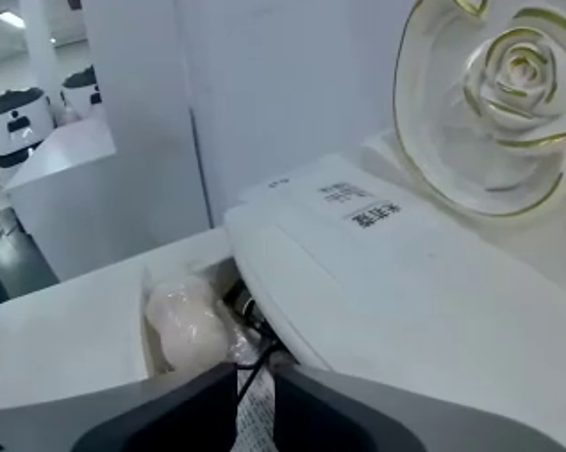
Q: Of the pale puff at (x=186, y=320) and the surface at (x=200, y=31), which sits deeper in the scene? Reply in plain English.
A: Looks like the surface at (x=200, y=31).
Q: Distance of the surface at (x=175, y=363) from the lens? Roughly is fine. Reply in plain English.
A: Maybe 121 mm.
Q: Depth to the surface at (x=58, y=186), please. Roughly is fine. Reply in plain English.
A: Close to 636 mm.
